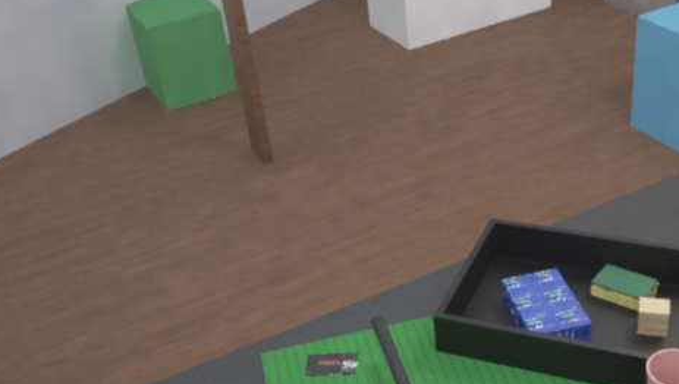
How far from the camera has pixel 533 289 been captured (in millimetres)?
1536

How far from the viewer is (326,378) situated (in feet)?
4.831

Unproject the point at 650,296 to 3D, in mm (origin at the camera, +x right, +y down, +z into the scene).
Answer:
(529, 178, 1522)

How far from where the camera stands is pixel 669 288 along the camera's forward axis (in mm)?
1555

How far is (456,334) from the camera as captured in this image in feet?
4.777

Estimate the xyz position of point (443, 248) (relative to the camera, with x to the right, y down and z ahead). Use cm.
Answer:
(33.0, 17.9, 285.7)

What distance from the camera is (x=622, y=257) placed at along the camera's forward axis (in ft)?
5.195

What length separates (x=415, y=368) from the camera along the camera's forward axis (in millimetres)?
1466

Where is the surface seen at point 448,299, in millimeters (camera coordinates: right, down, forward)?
(180, 178, 1490)

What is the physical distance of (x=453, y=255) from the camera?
2816 millimetres

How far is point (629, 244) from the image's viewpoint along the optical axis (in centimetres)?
156.3

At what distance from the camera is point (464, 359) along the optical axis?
1.469m
